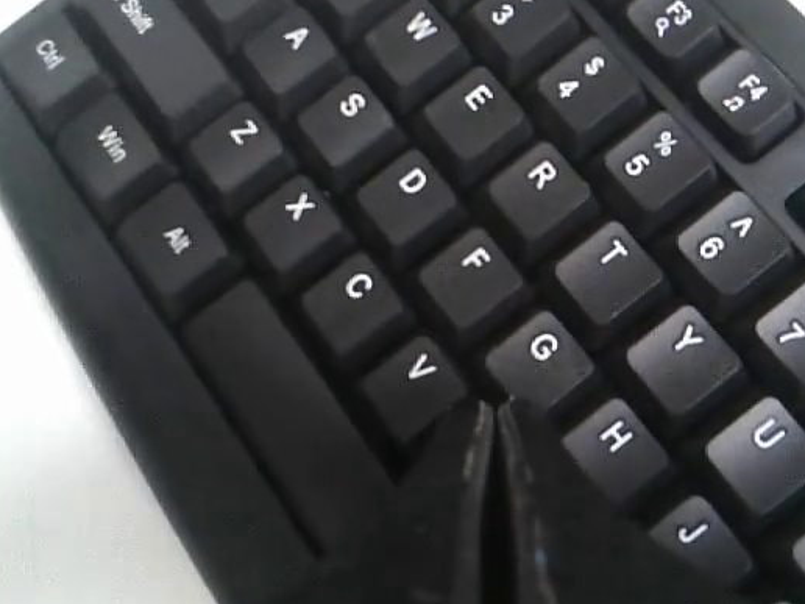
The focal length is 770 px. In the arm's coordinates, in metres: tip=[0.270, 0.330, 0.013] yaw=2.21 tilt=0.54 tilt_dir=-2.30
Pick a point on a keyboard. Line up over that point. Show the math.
Keyboard: at (334, 188)
Spot straight below the gripper: (496, 493)
Error right in the picture ≈ -0.031 m
Error up in the picture ≈ 0.053 m
Picture right, in the arm's axes = (cos(yaw), sin(yaw)) = (cos(2.21), sin(2.21)) = (-0.597, 0.803)
Picture up, in the arm's axes = (-sin(yaw), cos(yaw)) = (-0.803, -0.597)
Move = error right · picture right + error up · picture up = -0.031 · (-0.597, 0.803) + 0.053 · (-0.803, -0.597) = (-0.024, -0.057) m
Goal = tip + move = (0.270, 0.330) + (-0.024, -0.057) = (0.246, 0.273) m
Length of the move = √((-0.024)² + (-0.057)²) = 0.062 m
Already lined up (within 0.02 m)? 0.062 ≥ 0.02, so no
